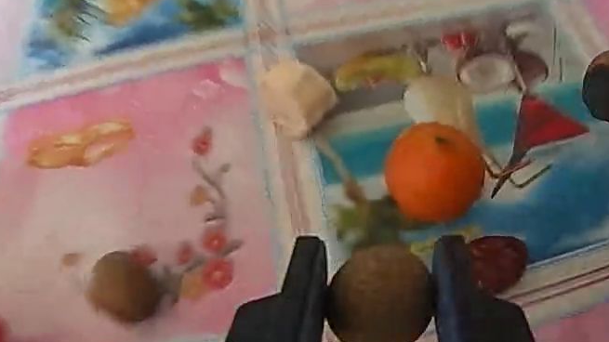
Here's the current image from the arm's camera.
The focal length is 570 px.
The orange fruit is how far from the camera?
Approximately 178 mm.

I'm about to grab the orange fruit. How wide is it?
Approximately 32 mm.

